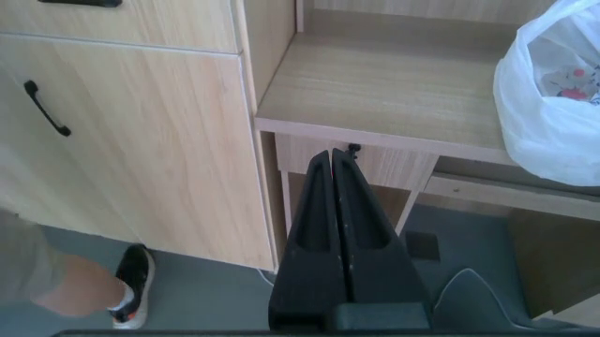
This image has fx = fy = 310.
**How much further from the camera does point (210, 264) appear to be than point (48, 19)? Answer in a sentence.**
The depth of point (210, 264) exceeds that of point (48, 19) by 0.617 metres.

**If I'm looking through this camera, how far away is point (187, 76)? Answer in a sentence.**
The range from the camera to point (187, 76) is 0.474 metres.

**Can you tell me which is farther away, point (573, 152) or point (444, 201)? Answer in a sentence.**
Depth comparison of point (573, 152) and point (444, 201): the farther is point (444, 201).

**Is point (193, 293) more than 2 metres from where the picture was taken?**
nope

**depth of point (77, 115)
Answer in a sentence.**
From the lens, point (77, 115) is about 0.579 metres away.

